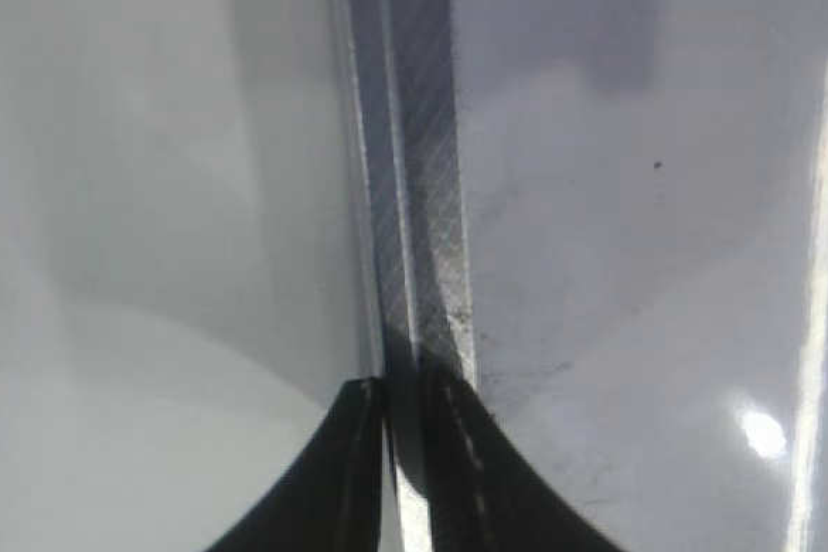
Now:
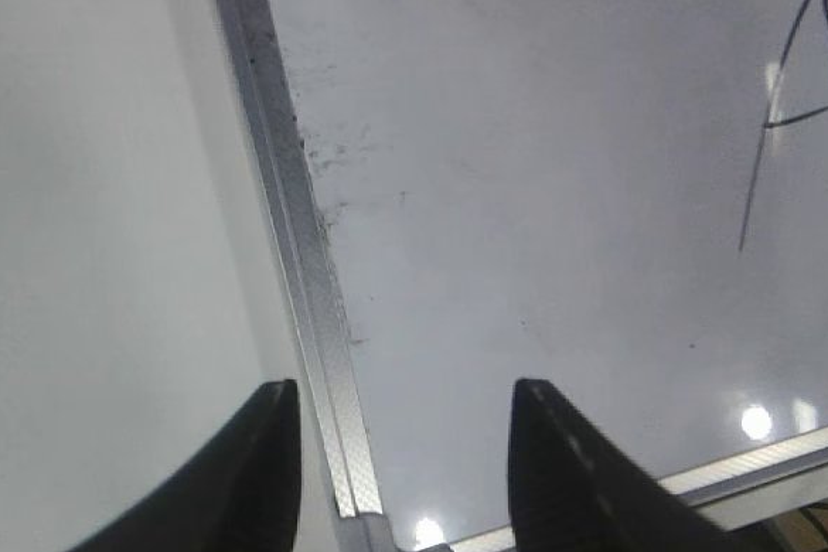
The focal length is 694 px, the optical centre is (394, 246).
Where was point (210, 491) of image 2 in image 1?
on the gripper
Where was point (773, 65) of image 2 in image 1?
out of view
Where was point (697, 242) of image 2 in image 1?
out of view
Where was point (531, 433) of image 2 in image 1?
on the gripper
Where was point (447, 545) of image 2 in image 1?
out of view
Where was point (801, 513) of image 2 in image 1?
out of view
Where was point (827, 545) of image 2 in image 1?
out of view
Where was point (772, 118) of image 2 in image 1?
out of view
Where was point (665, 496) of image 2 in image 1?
on the gripper
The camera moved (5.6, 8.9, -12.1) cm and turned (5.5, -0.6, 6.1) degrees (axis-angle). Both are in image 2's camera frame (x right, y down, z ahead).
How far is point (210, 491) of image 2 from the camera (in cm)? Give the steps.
Match in image 1: it moves with the camera, so can't triangulate
Depth by eye ≈ 8.2 cm
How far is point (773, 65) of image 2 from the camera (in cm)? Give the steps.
Match in image 1: out of view, so can't triangulate
Depth by eye ≈ 28.2 cm
